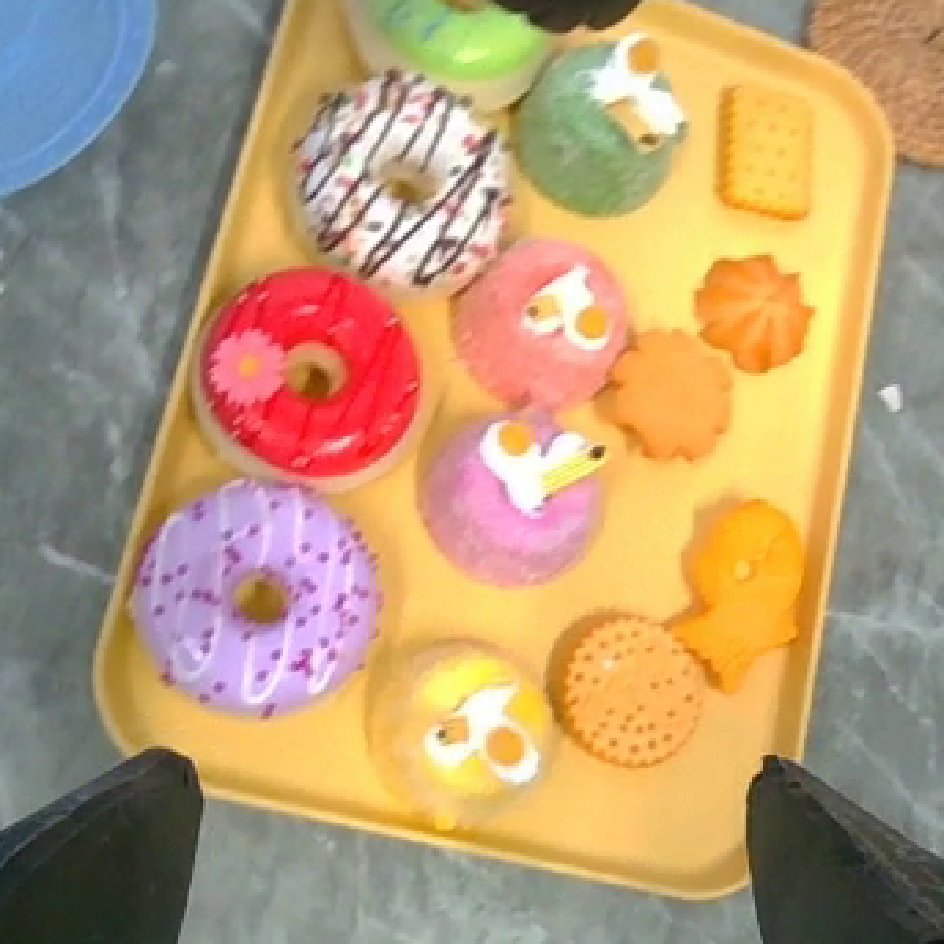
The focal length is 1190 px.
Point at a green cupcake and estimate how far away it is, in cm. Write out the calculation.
Location: (596, 119)
Edges: (553, 62), (646, 201)
Size in the image = √((646 − 553)² + (201 − 62)²) = 167 px
Real size ≈ 5.4 cm
Depth = focal length × real size / size in the image = 1190 × 5.4 / 167 = 38.5 cm
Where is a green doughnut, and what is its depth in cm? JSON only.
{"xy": [426, 26], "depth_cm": 37.2}
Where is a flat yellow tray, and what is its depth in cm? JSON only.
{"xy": [701, 819], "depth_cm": 38.7}
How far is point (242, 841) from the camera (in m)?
0.35
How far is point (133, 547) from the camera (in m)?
0.34
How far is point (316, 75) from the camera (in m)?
0.39
